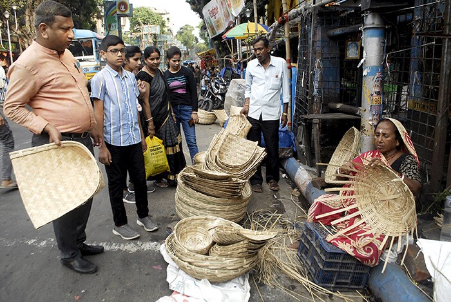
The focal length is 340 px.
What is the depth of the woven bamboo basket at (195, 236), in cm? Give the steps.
Edges: (174, 235), (211, 235)
Actual size ≈ 31.4 cm
Size in the image = 211 - 174 = 37 px
Depth = focal length * actual size / size in the image = 340 * 31.4 / 37 = 288.5 cm
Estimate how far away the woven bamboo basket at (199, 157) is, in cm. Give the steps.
Edges: (193, 164), (207, 151)
Actual size ≈ 25.3 cm
Size in the image = sqrt((207 - 193)^2 + (164 - 151)^2) = 19 px
Depth = focal length * actual size / size in the image = 340 * 25.3 / 19 = 452.7 cm
